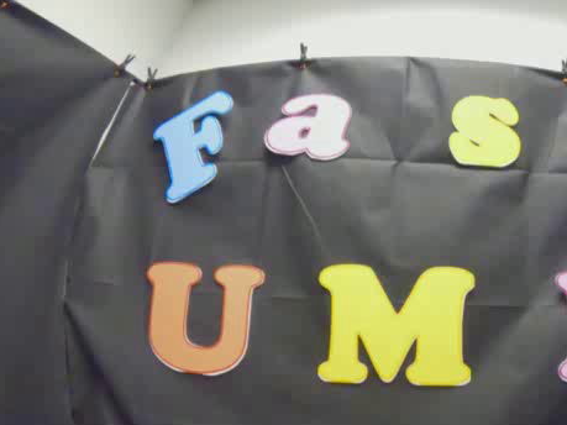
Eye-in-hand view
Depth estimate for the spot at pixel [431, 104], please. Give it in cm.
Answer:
Maybe 102.3 cm.
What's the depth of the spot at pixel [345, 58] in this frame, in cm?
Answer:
It's about 118.8 cm away.
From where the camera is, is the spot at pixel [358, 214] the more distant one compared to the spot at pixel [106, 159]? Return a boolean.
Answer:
false
